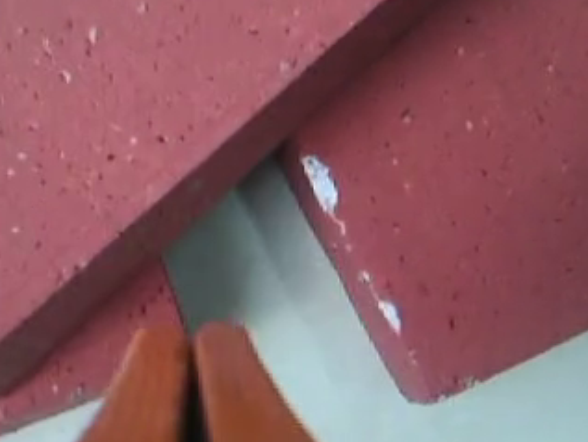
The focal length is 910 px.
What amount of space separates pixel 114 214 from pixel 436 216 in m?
0.097

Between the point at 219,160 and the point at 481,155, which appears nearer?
the point at 219,160

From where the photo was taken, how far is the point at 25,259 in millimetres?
199

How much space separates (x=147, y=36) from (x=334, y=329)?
0.419ft

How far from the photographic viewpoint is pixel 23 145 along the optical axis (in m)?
0.204

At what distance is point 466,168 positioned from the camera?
0.262 m

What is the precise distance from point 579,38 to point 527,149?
0.126ft

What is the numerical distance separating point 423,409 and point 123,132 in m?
0.144

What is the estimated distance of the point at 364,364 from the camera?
299mm

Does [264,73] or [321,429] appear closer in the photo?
[264,73]

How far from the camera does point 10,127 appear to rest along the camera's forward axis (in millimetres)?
205

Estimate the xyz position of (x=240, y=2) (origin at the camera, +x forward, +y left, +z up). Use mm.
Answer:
(216, 13, 52)

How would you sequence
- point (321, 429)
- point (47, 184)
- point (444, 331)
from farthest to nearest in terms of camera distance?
point (321, 429) > point (444, 331) > point (47, 184)

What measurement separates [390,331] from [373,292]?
11mm

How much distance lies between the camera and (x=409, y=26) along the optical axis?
0.266 metres

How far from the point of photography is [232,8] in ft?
0.706

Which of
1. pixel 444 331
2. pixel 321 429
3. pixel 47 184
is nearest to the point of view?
pixel 47 184

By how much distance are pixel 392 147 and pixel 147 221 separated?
8.3 centimetres

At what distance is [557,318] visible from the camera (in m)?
0.255

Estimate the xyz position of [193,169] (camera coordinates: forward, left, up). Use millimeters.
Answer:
(207, 23, 12)

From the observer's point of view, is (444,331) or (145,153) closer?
(145,153)

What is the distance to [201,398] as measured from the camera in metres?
0.097

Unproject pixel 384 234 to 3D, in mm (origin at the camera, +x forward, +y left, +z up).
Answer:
(256, -25, -4)
